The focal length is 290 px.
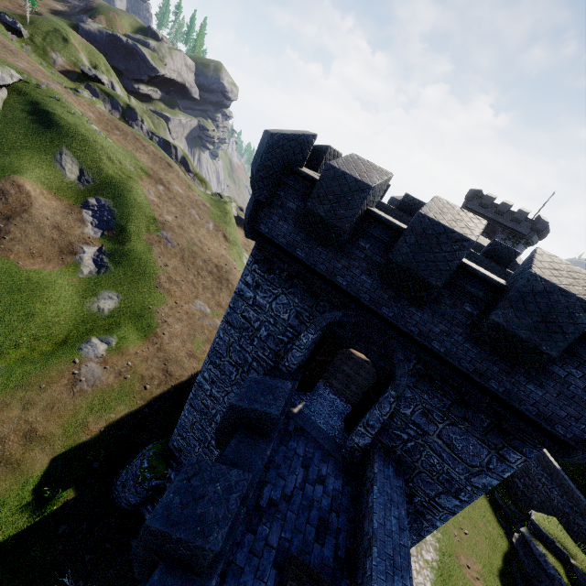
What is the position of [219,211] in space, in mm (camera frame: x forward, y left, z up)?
(44000, 11069, 12306)

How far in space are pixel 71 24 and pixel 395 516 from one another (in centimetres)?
8988

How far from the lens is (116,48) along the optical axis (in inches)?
2365

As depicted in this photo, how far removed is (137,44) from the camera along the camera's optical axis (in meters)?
61.1

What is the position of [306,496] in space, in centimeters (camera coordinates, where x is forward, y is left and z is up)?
(795, -36, -553)

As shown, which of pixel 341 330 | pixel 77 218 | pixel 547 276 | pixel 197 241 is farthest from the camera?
pixel 197 241

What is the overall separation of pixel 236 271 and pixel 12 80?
3222 centimetres

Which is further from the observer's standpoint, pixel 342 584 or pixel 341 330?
pixel 341 330

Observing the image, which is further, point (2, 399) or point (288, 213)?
point (2, 399)

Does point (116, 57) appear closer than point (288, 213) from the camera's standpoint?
No

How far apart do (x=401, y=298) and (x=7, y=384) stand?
22.1 m

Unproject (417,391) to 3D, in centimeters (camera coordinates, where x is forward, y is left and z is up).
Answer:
(827, -353, -278)

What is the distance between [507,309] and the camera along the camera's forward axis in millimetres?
6098

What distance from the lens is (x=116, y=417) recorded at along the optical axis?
17594 mm

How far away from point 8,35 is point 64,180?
103 feet

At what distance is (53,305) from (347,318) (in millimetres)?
24099

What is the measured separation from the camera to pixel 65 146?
32.1m

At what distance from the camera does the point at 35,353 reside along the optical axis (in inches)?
777

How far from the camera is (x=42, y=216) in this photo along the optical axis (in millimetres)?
27328

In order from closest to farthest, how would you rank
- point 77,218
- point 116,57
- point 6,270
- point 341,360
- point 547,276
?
1. point 547,276
2. point 341,360
3. point 6,270
4. point 77,218
5. point 116,57

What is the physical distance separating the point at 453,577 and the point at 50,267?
3681cm

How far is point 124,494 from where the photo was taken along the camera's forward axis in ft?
46.8

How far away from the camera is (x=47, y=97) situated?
113 ft
